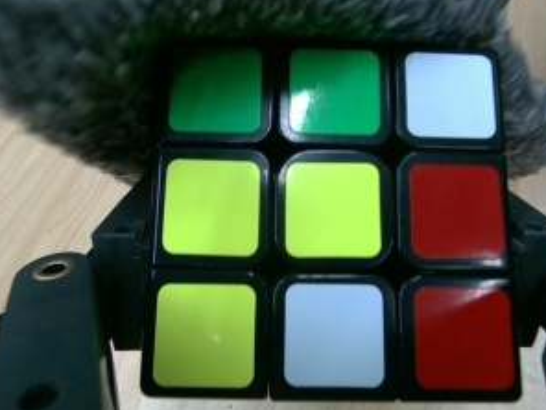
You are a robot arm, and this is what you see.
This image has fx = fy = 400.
Of point (x=543, y=200) and point (x=174, y=318), which has the smaller depth? Point (x=174, y=318), by the look of it.
Measure how far point (x=174, y=318) and point (x=174, y=178) are from each other. Report lengths in cm. About 2.5 cm, straight-line.
Compute the depth of point (x=244, y=135) in camera coordinates. Report lengths in cm. It's roughly 7.4 cm from the lens.
How much distance separates the camera from point (x=174, y=178) (cm)? 7.4 cm or so.
How much distance lies between point (x=543, y=200) and point (x=312, y=353), point to point (cm)? I get 18.2 cm.
What's the depth of point (x=460, y=314) in this frame (cm)? Point (x=460, y=314) sits about 6.9 cm away.
What is the depth value of point (x=403, y=19) (cm)? 7.1 cm from the camera.
